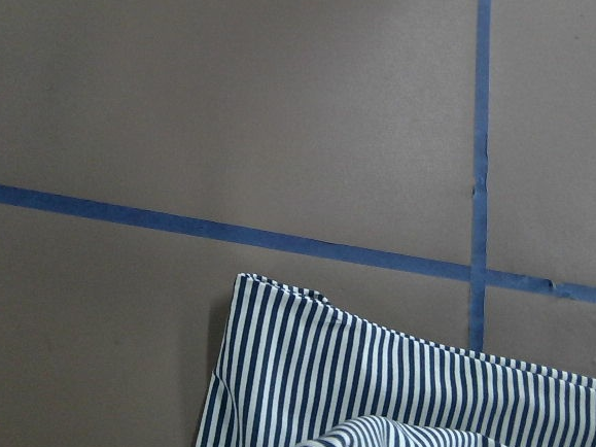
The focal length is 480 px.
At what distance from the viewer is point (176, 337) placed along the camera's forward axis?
255 millimetres

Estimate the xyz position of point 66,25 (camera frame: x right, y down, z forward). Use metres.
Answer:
(-0.138, -0.118, 0.286)

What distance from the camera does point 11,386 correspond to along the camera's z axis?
0.777ft

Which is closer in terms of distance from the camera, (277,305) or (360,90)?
(277,305)

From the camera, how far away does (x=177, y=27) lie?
297 millimetres

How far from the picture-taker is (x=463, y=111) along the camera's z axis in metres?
0.316

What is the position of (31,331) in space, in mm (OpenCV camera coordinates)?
(-136, 55, 244)

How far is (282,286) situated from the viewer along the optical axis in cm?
26.1

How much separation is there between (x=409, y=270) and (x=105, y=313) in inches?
6.74

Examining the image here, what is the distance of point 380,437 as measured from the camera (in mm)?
217

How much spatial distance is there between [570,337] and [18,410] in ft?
1.019

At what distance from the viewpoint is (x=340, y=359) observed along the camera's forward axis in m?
0.255

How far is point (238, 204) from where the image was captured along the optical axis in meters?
0.276

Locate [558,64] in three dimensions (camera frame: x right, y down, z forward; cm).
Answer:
(18.5, -11.3, 33.7)

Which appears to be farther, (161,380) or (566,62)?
(566,62)

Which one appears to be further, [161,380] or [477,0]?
[477,0]

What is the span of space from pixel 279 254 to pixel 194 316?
58mm

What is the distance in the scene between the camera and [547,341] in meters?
0.288

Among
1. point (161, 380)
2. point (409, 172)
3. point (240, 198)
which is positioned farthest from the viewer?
point (409, 172)

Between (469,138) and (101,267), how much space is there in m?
0.237

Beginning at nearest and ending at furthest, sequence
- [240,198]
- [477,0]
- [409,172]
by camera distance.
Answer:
[240,198], [409,172], [477,0]

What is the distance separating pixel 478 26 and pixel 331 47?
10.9 cm

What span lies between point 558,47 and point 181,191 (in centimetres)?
28.3
